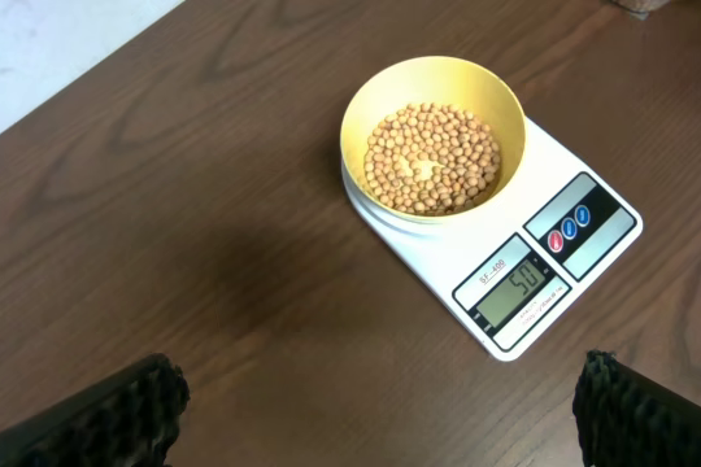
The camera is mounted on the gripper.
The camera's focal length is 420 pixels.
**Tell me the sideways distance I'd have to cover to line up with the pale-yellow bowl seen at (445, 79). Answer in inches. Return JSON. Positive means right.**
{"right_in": 1.8}

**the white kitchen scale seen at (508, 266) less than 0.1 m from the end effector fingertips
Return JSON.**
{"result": false}

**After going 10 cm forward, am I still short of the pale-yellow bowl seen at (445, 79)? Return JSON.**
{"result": true}

